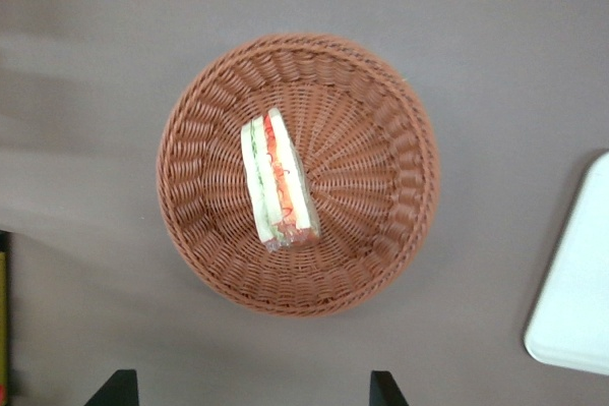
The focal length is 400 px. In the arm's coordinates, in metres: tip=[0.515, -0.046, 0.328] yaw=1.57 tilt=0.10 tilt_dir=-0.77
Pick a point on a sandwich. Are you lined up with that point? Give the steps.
Sandwich: at (279, 182)
Spot straight below the gripper: (293, 228)
Error right in the image ≈ -0.009 m
Error up in the image ≈ 0.063 m
Image right, in the arm's axes = (cos(yaw), sin(yaw)) = (cos(1.57), sin(1.57)) = (0.001, 1.000)
Image up, in the arm's axes = (-sin(yaw), cos(yaw)) = (-1.000, 0.001)
Move = error right · image right + error up · image up = -0.009 · (0.001, 1.000) + 0.063 · (-1.000, 0.001) = (-0.063, -0.009) m
Goal = tip + move = (0.515, -0.046) + (-0.063, -0.009) = (0.452, -0.055) m
Distance to move = √((-0.063)² + (-0.009)²) = 0.064 m
Lined up (within 0.02 m)? 0.064 ≥ 0.02, so no
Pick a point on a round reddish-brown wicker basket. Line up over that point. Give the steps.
Round reddish-brown wicker basket: at (385, 153)
Spot straight below the gripper: (293, 228)
Error right in the image ≈ 0.103 m
Error up in the image ≈ 0.089 m
Image right, in the arm's axes = (cos(yaw), sin(yaw)) = (cos(1.57), sin(1.57)) = (0.001, 1.000)
Image up, in the arm's axes = (-sin(yaw), cos(yaw)) = (-1.000, 0.001)
Move = error right · image right + error up · image up = 0.103 · (0.001, 1.000) + 0.089 · (-1.000, 0.001) = (-0.089, 0.103) m
Goal = tip + move = (0.515, -0.046) + (-0.089, 0.103) = (0.426, 0.057) m
Distance to move = √((-0.089)² + 0.103²) = 0.136 m
Lined up already (within 0.02 m)? 0.136 ≥ 0.02, so no
